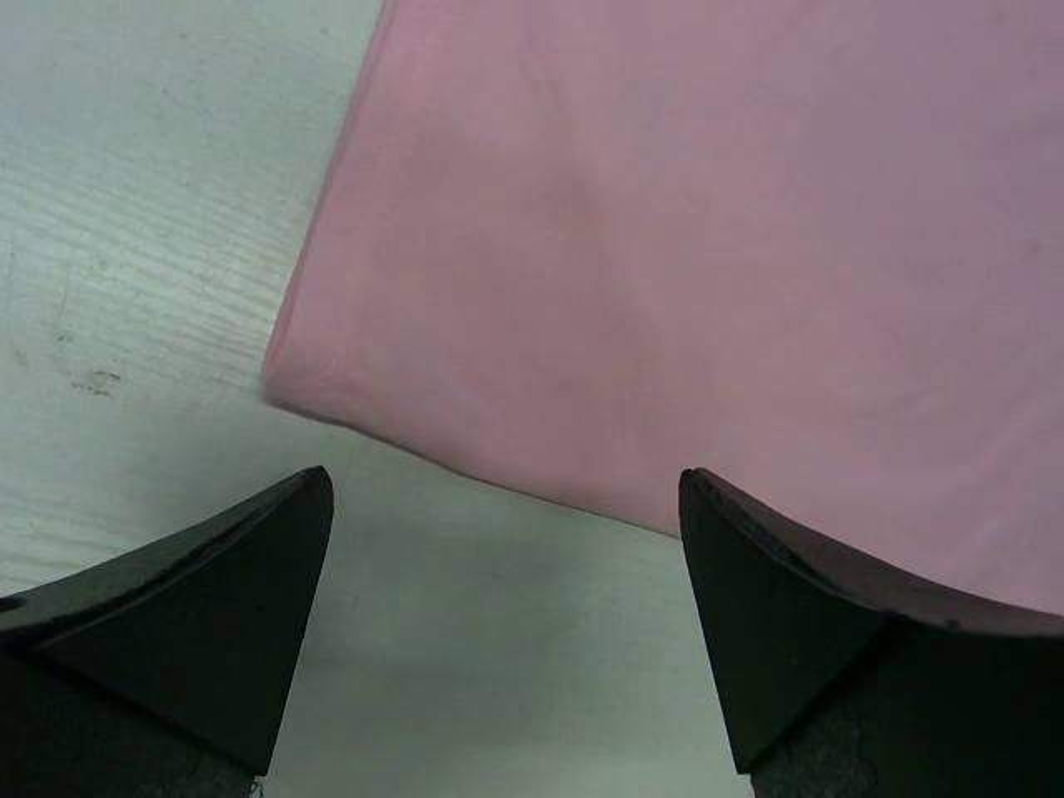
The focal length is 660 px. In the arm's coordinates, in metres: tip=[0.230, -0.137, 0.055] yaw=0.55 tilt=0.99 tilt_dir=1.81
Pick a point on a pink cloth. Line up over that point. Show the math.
Pink cloth: at (629, 241)
Going straight down, the gripper lands at: (454, 470)
Error right in the image: about 0.056 m
Error up in the image: about 0.072 m
Image right, in the arm's axes = (cos(yaw), sin(yaw)) = (cos(0.55), sin(0.55)) = (0.853, 0.523)
Image up, in the arm's axes = (-sin(yaw), cos(yaw)) = (-0.523, 0.853)
Move = error right * image right + error up * image up = 0.056 * (0.853, 0.523) + 0.072 * (-0.523, 0.853) = (0.010, 0.091) m
Goal = tip + move = (0.230, -0.137) + (0.010, 0.091) = (0.240, -0.046) m
Length of the move = sqrt(0.010^2 + 0.091^2) = 0.092 m
Lined up before the move (within 0.02 m)? 0.092 >= 0.02, so no
